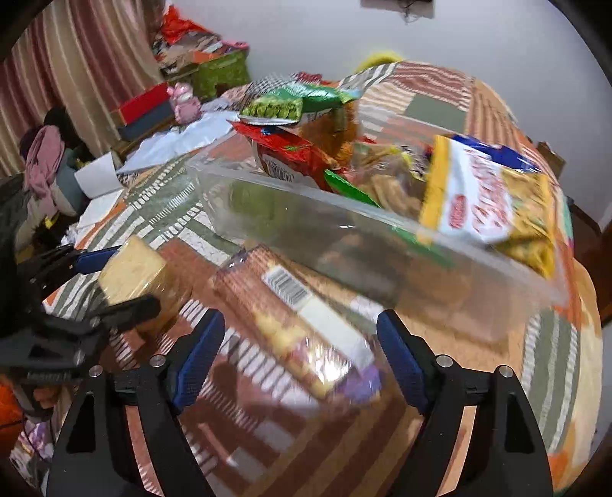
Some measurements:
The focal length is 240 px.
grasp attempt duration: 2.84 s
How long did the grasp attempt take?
The grasp attempt took 2.84 s.
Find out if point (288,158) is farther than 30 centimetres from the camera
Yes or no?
no
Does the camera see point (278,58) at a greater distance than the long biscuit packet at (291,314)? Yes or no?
yes
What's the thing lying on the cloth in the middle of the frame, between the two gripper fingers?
It's a long clear-wrapped snack packet with a white barcode label on it.
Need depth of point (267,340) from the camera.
12.1 centimetres or so.
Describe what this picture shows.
A black gripper reaches over a striped cloth with a wrapped packet on it, beside a clear bin full of snack bags, while another gripper at left holds a pale wrapped block.
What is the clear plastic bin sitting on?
A patterned, striped cloth
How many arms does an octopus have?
An octopus has eight arms.
